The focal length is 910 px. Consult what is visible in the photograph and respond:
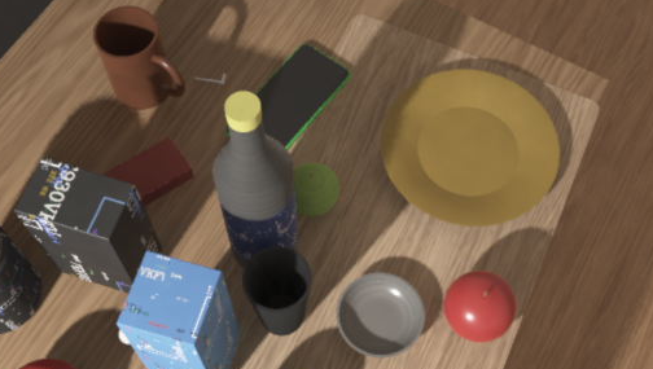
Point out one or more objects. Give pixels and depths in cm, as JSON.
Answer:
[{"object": "box", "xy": [88, 223], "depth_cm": 86.3}, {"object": "mug", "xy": [141, 70], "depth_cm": 103.7}, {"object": "bowl", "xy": [380, 315], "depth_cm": 98.9}]

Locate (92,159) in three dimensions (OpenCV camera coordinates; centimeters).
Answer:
(-27.6, -2.9, 107.9)

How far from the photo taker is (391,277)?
38.96 inches

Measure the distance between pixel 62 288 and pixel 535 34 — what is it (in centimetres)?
128.6

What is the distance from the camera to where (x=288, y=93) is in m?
1.108

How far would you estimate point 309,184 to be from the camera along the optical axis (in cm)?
100.1

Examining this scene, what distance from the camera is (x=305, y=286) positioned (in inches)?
36.80

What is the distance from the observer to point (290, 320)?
92.3 cm

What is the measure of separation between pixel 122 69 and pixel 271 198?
0.292 meters

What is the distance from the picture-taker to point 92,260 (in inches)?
36.83

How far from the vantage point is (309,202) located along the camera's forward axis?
100.2 cm

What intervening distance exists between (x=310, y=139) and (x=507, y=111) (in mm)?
241

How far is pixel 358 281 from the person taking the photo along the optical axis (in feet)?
3.241

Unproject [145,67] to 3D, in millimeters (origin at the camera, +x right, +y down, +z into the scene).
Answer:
(-205, -133, 1037)
